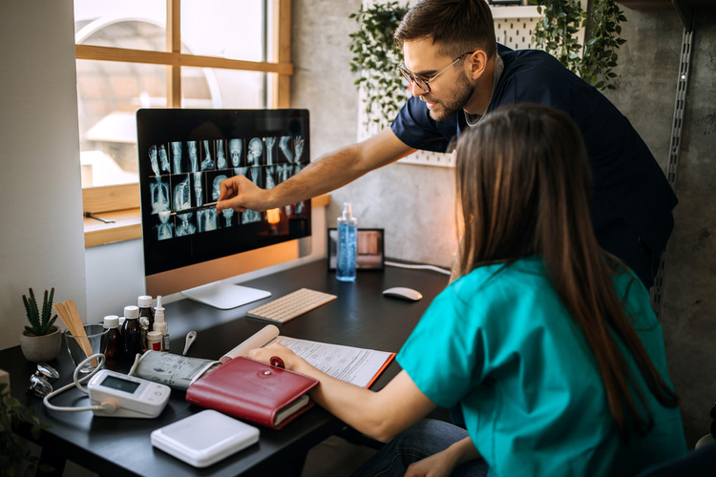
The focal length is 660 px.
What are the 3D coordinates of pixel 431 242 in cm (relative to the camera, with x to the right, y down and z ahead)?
(28, 2, 256)

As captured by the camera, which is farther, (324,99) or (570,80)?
(324,99)

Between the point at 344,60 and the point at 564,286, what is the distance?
185 centimetres

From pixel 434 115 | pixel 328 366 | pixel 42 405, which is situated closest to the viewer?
pixel 42 405

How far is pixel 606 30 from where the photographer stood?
2026mm

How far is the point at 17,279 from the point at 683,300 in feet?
6.32

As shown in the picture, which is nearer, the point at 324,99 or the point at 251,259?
the point at 251,259

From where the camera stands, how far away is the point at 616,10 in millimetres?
1999

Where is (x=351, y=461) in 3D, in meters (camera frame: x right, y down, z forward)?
(-0.02, 0.83, 2.47)

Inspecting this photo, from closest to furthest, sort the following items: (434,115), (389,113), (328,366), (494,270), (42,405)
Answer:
(494,270), (42,405), (328,366), (434,115), (389,113)

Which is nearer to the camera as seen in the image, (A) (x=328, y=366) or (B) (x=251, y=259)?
(A) (x=328, y=366)

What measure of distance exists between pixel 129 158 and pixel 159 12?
52cm

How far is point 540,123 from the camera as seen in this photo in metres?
1.04

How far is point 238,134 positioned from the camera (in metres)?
1.90

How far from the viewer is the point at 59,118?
5.17ft

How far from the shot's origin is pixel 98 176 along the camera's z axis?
84.4 inches

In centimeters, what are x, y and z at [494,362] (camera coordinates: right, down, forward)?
(21, 19, 102)

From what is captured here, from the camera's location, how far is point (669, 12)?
2010mm

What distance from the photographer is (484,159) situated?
3.45 ft

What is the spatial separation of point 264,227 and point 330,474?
941 mm

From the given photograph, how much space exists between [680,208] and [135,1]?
6.19 ft

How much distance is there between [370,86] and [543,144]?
1.58 m

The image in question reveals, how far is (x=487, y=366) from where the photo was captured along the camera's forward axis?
3.38 ft
